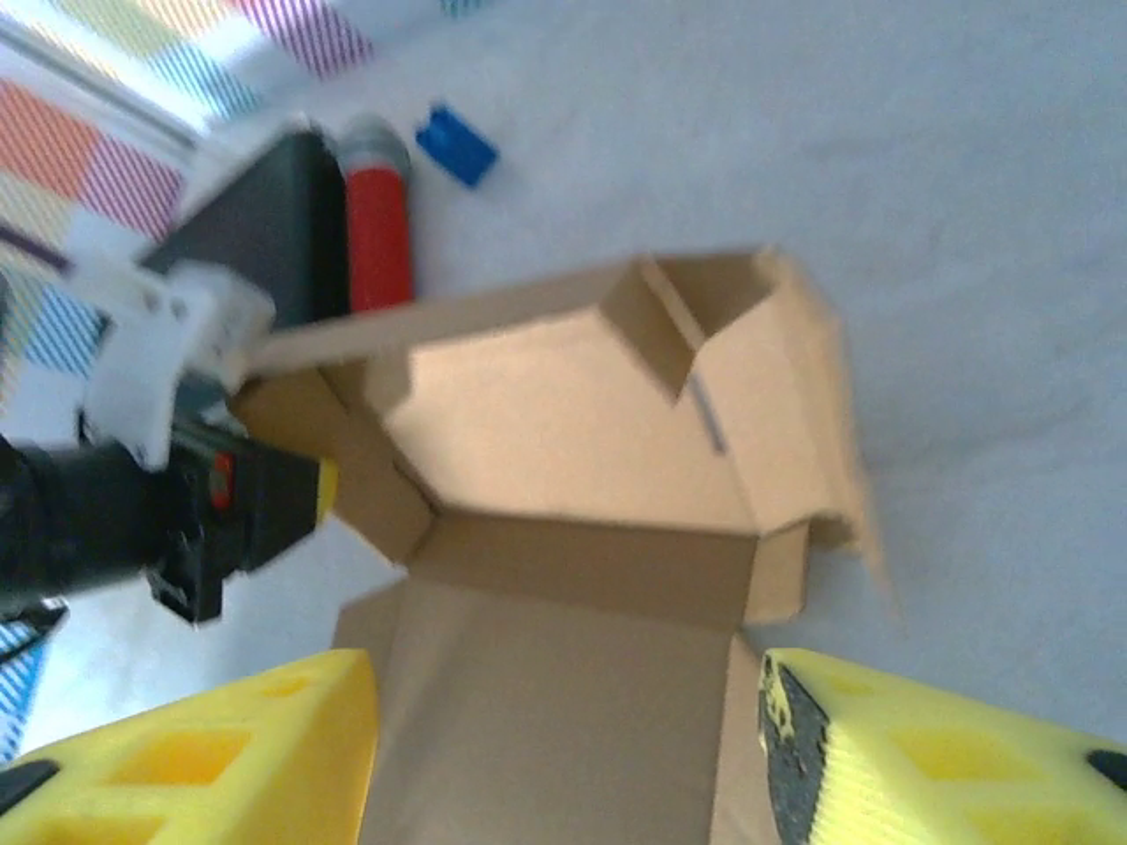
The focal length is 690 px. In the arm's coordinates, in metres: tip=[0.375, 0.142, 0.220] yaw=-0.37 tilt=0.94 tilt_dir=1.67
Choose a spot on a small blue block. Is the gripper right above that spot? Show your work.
Small blue block: at (455, 145)
Where the gripper would land: (863, 674)
Offset right in the picture ≈ -0.188 m
Offset up in the picture ≈ 0.315 m
Picture right, in the arm's axes = (cos(yaw), sin(yaw)) = (cos(-0.37), sin(-0.37)) = (0.932, -0.362)
Picture up, in the arm's axes = (-sin(yaw), cos(yaw)) = (0.362, 0.932)
Move = offset right × picture right + offset up × picture up = -0.188 × (0.932, -0.362) + 0.315 × (0.362, 0.932) = (-0.061, 0.362) m
Target = tip + move = (0.375, 0.142) + (-0.061, 0.362) = (0.314, 0.504) m
Distance to move = √((-0.061)² + 0.362²) = 0.367 m
Lined up (within 0.02 m)? 0.367 ≥ 0.02, so no
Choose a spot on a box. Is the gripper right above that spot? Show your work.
Box: at (564, 530)
Where the gripper would land: (863, 674)
Offset right in the picture ≈ -0.131 m
Offset up in the picture ≈ 0.069 m
Picture right, in the arm's axes = (cos(yaw), sin(yaw)) = (cos(-0.37), sin(-0.37)) = (0.932, -0.362)
Picture up, in the arm's axes = (-sin(yaw), cos(yaw)) = (0.362, 0.932)
Move = offset right × picture right + offset up × picture up = -0.131 × (0.932, -0.362) + 0.069 × (0.362, 0.932) = (-0.097, 0.112) m
Target = tip + move = (0.375, 0.142) + (-0.097, 0.112) = (0.278, 0.254) m
Distance to move = √((-0.097)² + 0.112²) = 0.148 m
Lined up (within 0.02 m)? 0.148 ≥ 0.02, so no
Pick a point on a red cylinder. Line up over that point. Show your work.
Red cylinder: at (374, 231)
Where the gripper would land: (863, 674)
Offset right in the picture ≈ -0.255 m
Offset up in the picture ≈ 0.278 m
Picture right, in the arm's axes = (cos(yaw), sin(yaw)) = (cos(-0.37), sin(-0.37)) = (0.932, -0.362)
Picture up, in the arm's axes = (-sin(yaw), cos(yaw)) = (0.362, 0.932)
Move = offset right × picture right + offset up × picture up = -0.255 × (0.932, -0.362) + 0.278 × (0.362, 0.932) = (-0.137, 0.351) m
Target = tip + move = (0.375, 0.142) + (-0.137, 0.351) = (0.238, 0.493) m
Distance to move = √((-0.137)² + 0.351²) = 0.377 m
Lined up to begin with (within 0.02 m)? 0.377 ≥ 0.02, so no
